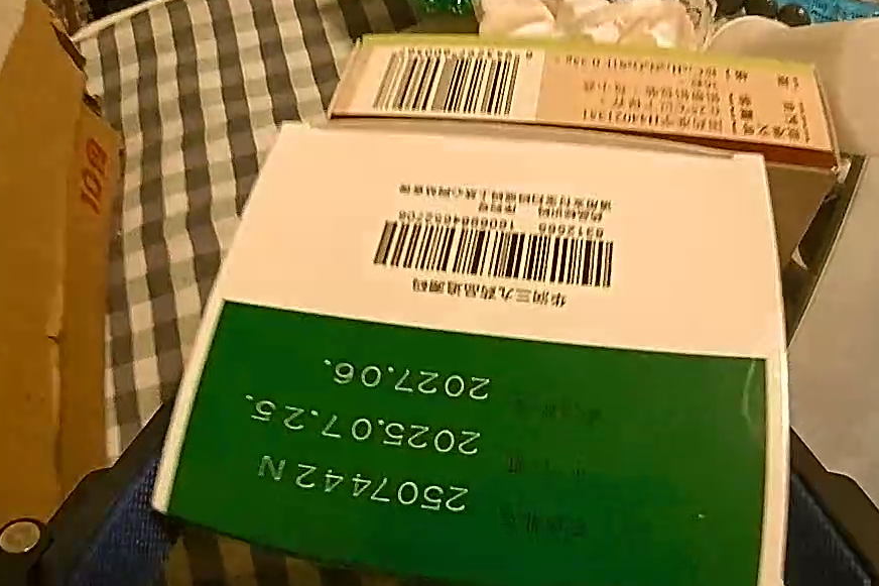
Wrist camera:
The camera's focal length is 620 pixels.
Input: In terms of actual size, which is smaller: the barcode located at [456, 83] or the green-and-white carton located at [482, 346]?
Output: barcode
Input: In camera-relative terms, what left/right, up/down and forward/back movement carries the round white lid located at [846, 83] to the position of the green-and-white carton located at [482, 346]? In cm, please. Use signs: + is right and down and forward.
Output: [-7.7, 4.7, -2.5]
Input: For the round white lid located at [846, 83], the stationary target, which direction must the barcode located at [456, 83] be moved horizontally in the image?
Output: right
